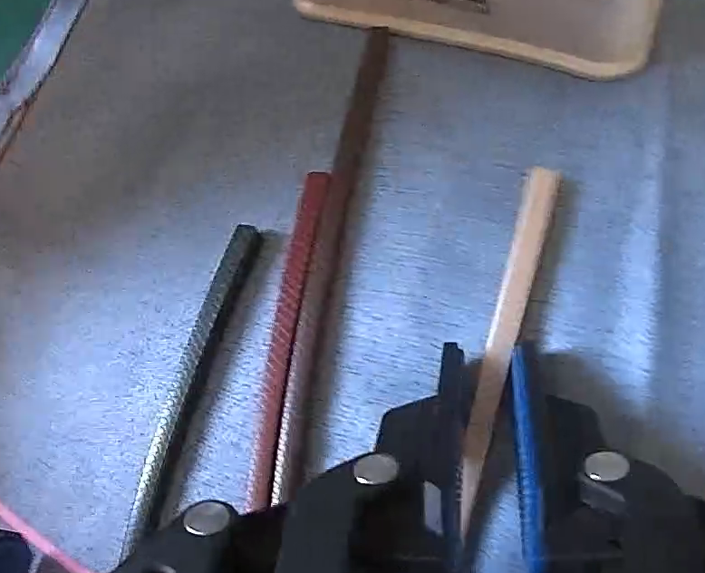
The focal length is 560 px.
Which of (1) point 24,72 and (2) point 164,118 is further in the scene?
(1) point 24,72

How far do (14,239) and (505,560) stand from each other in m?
0.180

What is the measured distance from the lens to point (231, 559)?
0.235 ft

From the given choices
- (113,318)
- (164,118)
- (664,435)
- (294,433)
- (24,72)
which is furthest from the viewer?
(24,72)

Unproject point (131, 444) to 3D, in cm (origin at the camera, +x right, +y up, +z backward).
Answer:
(-6.1, -4.3, -13.9)

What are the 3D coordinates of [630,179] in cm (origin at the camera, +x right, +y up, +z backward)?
(7.3, 2.8, -13.4)

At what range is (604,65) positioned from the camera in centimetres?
14.6

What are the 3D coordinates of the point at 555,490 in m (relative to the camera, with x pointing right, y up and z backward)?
(0.029, -0.031, -0.076)

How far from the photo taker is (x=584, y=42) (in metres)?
0.142

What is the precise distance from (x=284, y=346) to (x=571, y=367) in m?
0.069

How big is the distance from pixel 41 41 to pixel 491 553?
0.275m

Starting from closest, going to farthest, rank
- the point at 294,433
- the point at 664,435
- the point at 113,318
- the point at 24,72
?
the point at 664,435 → the point at 294,433 → the point at 113,318 → the point at 24,72

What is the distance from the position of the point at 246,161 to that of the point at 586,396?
4.58 inches

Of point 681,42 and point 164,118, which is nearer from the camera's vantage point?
point 681,42

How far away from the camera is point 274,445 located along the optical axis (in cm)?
13.0

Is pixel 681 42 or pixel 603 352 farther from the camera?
pixel 681 42

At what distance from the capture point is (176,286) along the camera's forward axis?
0.506 feet

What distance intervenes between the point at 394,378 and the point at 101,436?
8.4cm

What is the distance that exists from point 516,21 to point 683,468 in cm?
13.3

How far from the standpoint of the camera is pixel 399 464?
8.5cm

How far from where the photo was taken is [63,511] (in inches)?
5.30

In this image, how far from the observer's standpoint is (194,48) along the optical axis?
0.628ft

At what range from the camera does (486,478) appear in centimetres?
11.5
